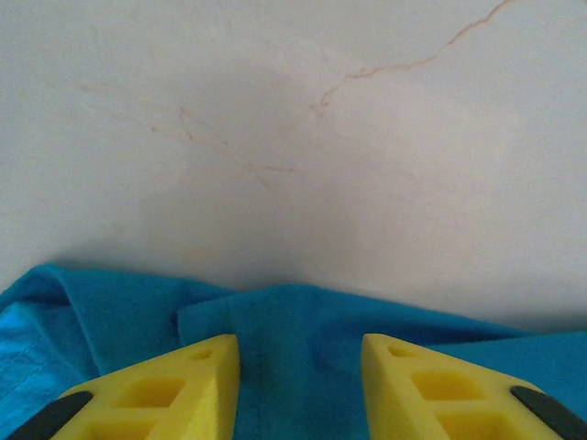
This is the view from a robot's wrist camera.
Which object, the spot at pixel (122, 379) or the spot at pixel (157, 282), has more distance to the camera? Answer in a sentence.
Measured from the camera, the farther of the spot at pixel (122, 379) and the spot at pixel (157, 282) is the spot at pixel (157, 282).
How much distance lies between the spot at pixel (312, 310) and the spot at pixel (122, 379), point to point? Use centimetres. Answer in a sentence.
distance from the spot at pixel (312, 310) to the spot at pixel (122, 379) is roughly 4.8 cm
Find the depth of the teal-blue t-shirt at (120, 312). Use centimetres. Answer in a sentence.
Along the camera's viewing axis, the teal-blue t-shirt at (120, 312) is 8.8 cm out.
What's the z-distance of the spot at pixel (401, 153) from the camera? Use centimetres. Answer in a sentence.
The spot at pixel (401, 153) lies at roughly 10.1 cm from the camera.
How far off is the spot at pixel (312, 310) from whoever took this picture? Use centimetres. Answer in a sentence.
The image puts the spot at pixel (312, 310) at a depth of 9.7 cm.
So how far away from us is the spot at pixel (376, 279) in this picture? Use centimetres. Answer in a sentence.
The image puts the spot at pixel (376, 279) at a depth of 11.0 cm.
